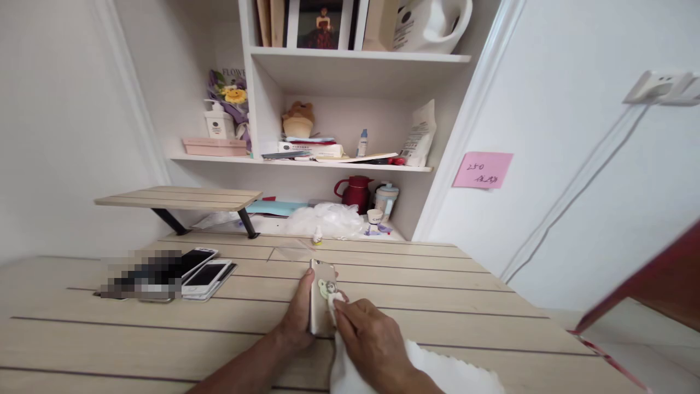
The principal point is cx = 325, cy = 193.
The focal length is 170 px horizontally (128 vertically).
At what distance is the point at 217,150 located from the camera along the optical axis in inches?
23.17

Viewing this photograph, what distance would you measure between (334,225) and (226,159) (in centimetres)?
51.4

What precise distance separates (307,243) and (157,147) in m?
0.610

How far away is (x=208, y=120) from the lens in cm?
67.7

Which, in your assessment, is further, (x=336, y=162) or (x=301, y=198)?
(x=301, y=198)

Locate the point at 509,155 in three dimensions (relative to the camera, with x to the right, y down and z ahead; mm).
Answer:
(539, -149, 506)

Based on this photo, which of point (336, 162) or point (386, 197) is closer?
point (336, 162)

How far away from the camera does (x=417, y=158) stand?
0.543 metres

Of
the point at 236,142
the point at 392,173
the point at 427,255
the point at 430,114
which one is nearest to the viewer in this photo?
the point at 430,114

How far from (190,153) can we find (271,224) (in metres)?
0.452

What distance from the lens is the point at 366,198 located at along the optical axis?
33.35 inches

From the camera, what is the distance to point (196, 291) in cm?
35.4

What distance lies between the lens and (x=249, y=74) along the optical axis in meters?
0.443

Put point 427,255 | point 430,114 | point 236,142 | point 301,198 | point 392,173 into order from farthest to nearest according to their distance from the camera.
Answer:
point 301,198
point 392,173
point 236,142
point 427,255
point 430,114

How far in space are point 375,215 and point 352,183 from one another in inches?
8.70

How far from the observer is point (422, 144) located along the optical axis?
1.729ft

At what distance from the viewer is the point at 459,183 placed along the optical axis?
0.537 meters

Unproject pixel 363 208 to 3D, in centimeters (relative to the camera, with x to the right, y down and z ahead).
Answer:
(18.6, 9.9, 85.3)

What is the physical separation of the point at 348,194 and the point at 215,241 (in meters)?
0.586

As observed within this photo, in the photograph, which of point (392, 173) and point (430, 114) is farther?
point (392, 173)

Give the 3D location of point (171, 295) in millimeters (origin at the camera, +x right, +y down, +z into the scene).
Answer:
(-322, 281, 361)

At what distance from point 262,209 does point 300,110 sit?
613 millimetres

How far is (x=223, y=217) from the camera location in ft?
2.447
